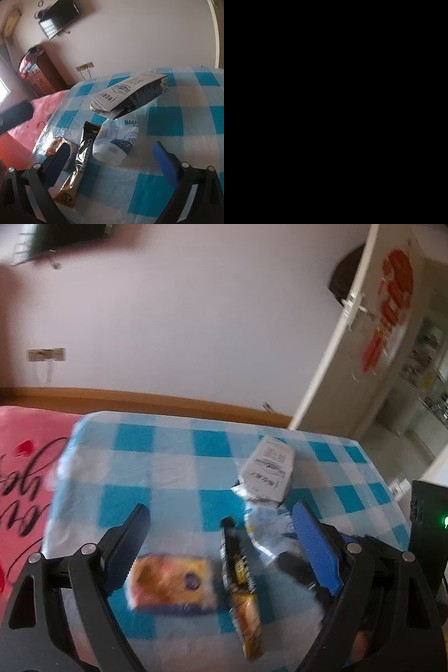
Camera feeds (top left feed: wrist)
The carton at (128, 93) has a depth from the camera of 148 millimetres.
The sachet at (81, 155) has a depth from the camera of 155 millimetres.
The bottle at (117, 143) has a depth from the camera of 127 millimetres.
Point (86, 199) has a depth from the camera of 112 millimetres.
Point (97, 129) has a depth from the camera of 181 millimetres.
